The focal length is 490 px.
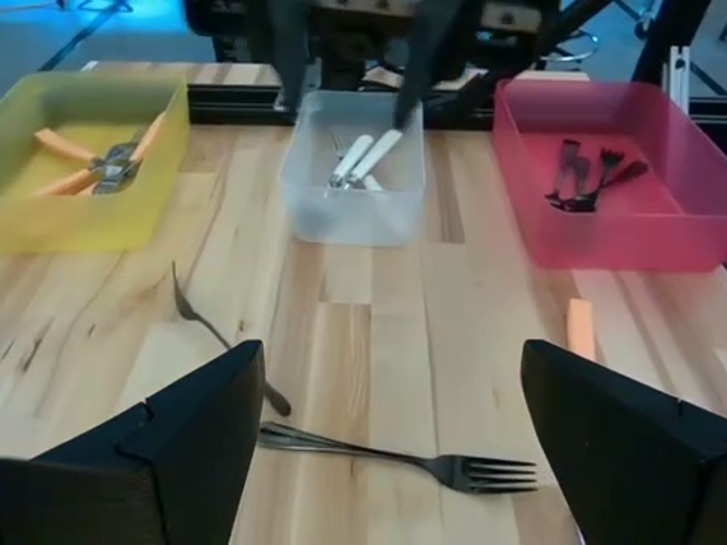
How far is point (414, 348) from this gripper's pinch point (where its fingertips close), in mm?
270

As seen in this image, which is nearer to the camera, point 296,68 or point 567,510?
point 296,68

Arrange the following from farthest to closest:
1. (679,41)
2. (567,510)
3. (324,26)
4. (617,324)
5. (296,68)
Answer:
(679,41) → (617,324) → (567,510) → (324,26) → (296,68)

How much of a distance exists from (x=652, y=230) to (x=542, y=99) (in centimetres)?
25.2

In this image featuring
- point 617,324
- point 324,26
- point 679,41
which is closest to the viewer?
point 324,26

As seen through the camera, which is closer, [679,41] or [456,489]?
[456,489]

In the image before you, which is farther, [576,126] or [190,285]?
[576,126]

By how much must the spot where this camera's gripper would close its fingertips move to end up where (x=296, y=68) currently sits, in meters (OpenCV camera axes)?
(-0.038, -0.113, 0.113)

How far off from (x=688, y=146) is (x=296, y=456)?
1.584 feet

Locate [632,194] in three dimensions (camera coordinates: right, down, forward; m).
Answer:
(0.283, -0.082, 0.524)

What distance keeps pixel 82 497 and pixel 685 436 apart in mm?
72

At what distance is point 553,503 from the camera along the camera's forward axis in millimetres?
296

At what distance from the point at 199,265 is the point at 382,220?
16.8 cm

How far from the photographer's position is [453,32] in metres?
0.224

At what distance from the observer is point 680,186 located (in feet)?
1.661

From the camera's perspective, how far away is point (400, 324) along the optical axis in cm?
39.2

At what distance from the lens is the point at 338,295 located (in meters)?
0.412

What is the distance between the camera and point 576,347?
1.218ft

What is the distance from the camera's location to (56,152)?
0.541m

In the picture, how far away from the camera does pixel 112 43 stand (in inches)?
114.95

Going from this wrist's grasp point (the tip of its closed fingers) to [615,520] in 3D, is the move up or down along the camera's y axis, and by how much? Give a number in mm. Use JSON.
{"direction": "down", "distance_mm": 18}

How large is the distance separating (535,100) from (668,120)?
141 millimetres

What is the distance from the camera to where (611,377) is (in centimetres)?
8.5

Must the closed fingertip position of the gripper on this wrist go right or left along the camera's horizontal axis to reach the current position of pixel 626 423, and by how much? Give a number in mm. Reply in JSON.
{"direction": "right", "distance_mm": 32}

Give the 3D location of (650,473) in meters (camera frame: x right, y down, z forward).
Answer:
(0.040, 0.028, 0.069)

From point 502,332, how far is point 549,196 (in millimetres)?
192

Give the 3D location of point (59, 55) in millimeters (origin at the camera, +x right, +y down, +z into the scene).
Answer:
(-1761, -1260, 2776)
